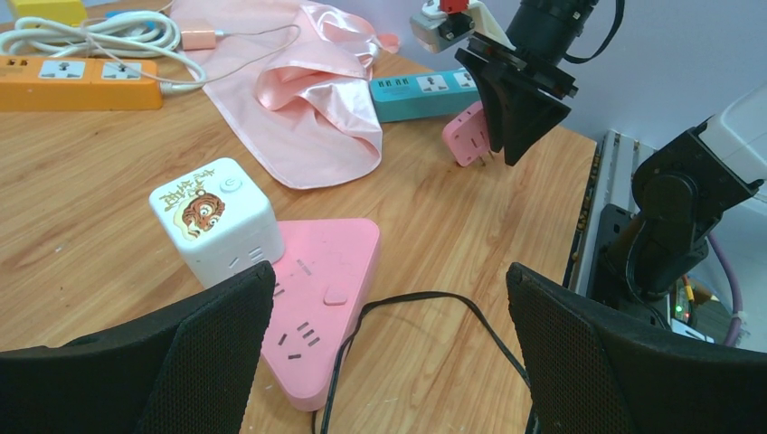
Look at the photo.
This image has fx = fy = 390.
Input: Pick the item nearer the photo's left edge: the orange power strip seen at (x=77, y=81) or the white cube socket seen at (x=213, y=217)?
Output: the orange power strip
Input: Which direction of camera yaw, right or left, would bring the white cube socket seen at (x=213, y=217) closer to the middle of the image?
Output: left
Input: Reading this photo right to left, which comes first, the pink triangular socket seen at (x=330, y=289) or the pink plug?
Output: the pink plug
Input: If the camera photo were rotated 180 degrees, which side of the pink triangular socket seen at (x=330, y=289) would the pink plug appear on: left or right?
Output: left
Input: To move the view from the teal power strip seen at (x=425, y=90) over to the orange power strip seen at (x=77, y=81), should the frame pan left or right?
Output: left
